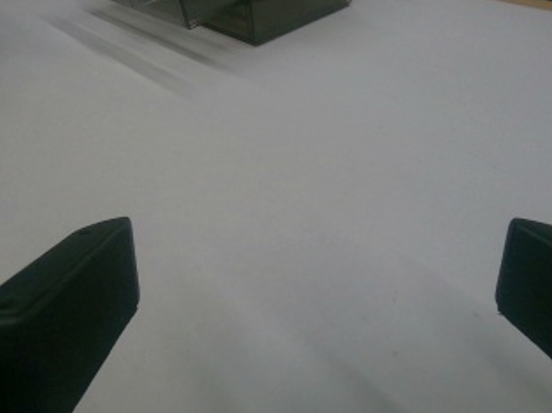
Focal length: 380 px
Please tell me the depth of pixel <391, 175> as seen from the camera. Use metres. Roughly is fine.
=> Its depth is about 0.20 m.
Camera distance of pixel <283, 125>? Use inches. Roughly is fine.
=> I'd say 9 in.
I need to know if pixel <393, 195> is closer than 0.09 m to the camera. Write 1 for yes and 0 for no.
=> 0
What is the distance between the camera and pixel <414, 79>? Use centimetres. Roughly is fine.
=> 27 cm, roughly.
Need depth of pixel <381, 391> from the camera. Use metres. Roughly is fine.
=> It's roughly 0.13 m from the lens.
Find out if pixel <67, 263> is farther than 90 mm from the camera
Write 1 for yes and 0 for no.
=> 0
